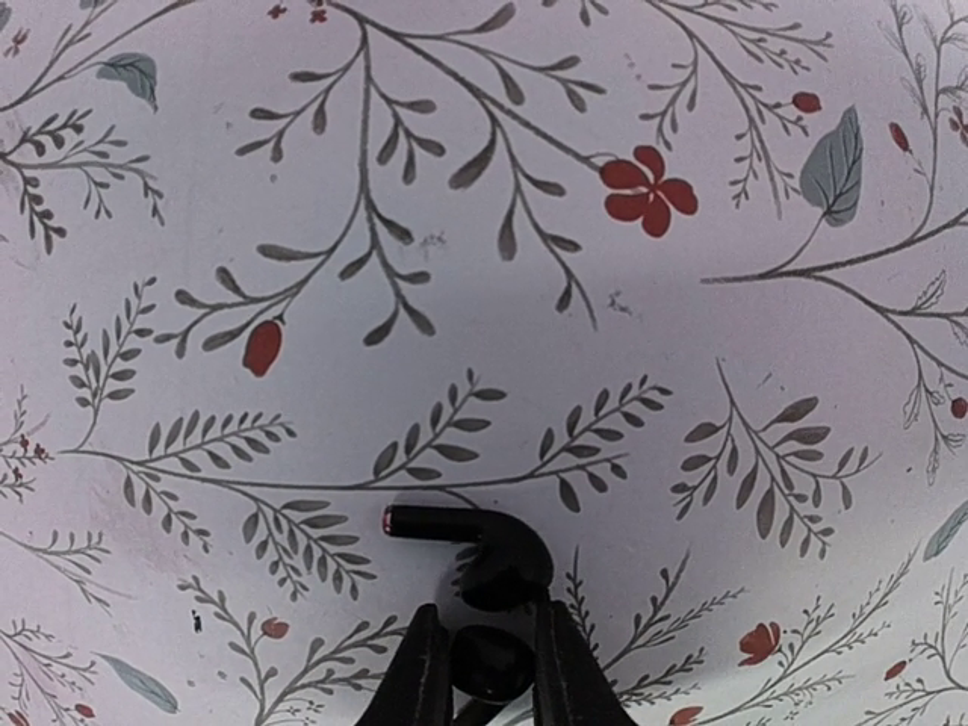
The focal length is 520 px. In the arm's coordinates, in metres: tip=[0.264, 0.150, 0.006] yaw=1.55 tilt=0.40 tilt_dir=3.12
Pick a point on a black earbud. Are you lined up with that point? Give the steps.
Black earbud: pixel (508, 575)
Going straight down, the gripper lands at: (492, 620)
Gap right in the picture ≈ 0.003 m
Gap up in the picture ≈ 0.012 m
Picture right, in the arm's axes = (cos(yaw), sin(yaw)) = (cos(1.55), sin(1.55)) = (0.021, 1.000)
Picture up, in the arm's axes = (-sin(yaw), cos(yaw)) = (-1.000, 0.021)
Move = gap right × picture right + gap up × picture up = 0.003 × (0.021, 1.000) + 0.012 × (-1.000, 0.021) = (-0.012, 0.003) m
New position = tip + move = (0.264, 0.150) + (-0.012, 0.003) = (0.252, 0.153) m
Length of the move = √((-0.012)² + 0.003²) = 0.012 m
Lined up (within 0.02 m)? 0.012 < 0.02, so yes
